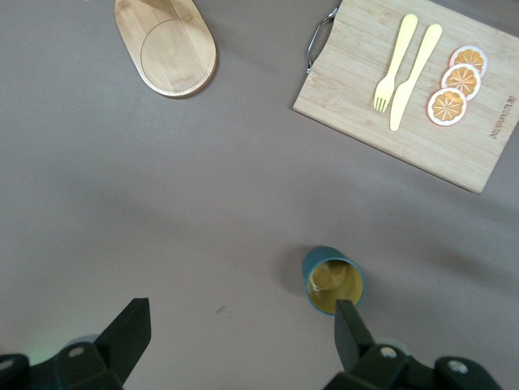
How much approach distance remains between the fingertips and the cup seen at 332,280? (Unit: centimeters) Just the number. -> 35.3
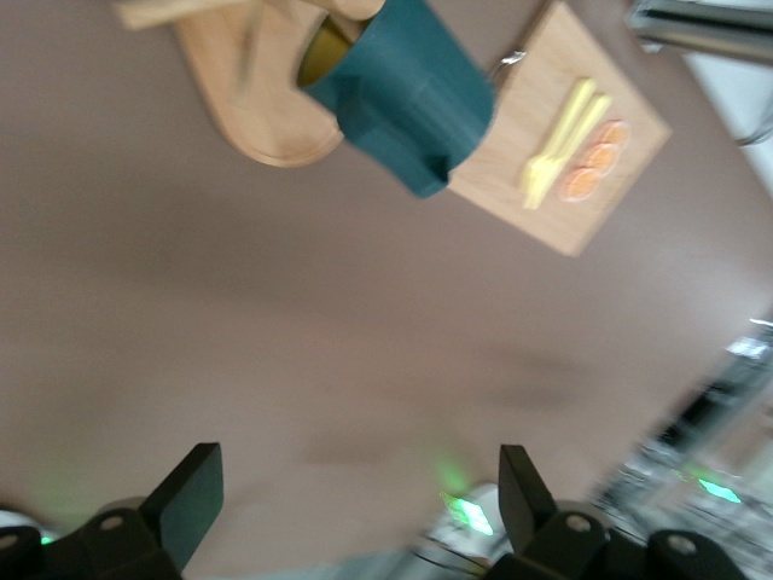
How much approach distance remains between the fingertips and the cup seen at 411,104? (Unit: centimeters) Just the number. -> 9.3
